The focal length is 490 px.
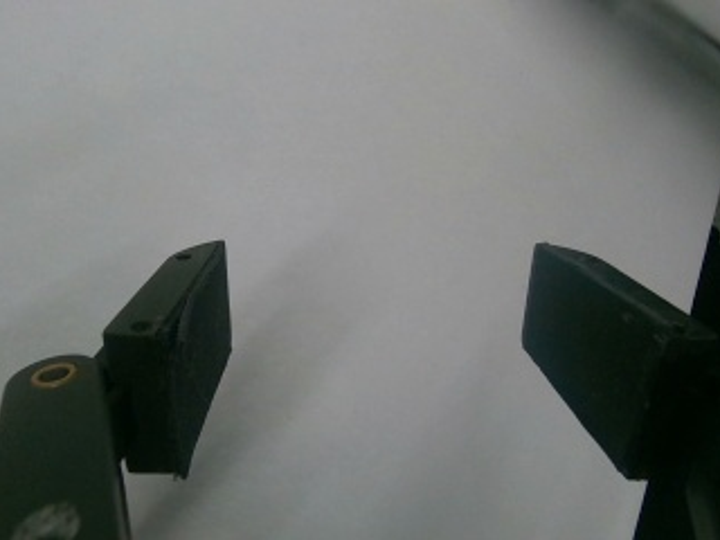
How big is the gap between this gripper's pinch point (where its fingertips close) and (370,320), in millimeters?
49

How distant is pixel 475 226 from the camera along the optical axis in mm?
197

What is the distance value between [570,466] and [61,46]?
0.225 m

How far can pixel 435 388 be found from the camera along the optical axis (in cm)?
15.9

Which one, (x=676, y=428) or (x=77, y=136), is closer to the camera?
(x=676, y=428)

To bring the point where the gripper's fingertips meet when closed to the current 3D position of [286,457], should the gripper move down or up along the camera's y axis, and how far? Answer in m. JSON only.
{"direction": "down", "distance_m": 0.045}

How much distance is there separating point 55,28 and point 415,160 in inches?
5.58

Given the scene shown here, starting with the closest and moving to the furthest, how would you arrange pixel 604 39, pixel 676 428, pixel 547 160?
pixel 676 428 → pixel 547 160 → pixel 604 39

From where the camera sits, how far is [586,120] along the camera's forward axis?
25.9 centimetres

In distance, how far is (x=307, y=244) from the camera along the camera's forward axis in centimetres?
16.5

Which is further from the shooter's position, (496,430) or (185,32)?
(185,32)

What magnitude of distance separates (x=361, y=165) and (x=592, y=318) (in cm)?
12.0

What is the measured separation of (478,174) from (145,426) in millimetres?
176

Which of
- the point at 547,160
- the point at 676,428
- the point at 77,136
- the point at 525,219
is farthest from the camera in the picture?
the point at 547,160

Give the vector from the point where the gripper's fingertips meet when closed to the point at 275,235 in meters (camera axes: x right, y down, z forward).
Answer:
(-0.031, -0.018, 0.049)

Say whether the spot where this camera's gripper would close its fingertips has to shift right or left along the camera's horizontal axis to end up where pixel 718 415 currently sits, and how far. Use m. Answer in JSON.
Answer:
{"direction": "right", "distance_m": 0.047}

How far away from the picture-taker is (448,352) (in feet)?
0.547

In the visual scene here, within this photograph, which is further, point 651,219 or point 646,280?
point 651,219

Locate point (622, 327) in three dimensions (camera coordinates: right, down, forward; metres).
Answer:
(0.042, 0.009, 0.081)

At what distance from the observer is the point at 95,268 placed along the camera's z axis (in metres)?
0.135

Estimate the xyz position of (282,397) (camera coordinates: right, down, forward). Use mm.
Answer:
(-22, 37, 139)

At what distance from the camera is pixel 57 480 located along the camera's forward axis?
0.156ft

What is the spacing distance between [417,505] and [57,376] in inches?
4.26

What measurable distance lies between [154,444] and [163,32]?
16.9cm

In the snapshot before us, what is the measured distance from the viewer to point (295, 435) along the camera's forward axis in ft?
0.446

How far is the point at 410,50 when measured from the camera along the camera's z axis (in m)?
0.232

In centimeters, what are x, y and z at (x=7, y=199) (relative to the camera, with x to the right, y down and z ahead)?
(-10.2, -2.1, 13.4)
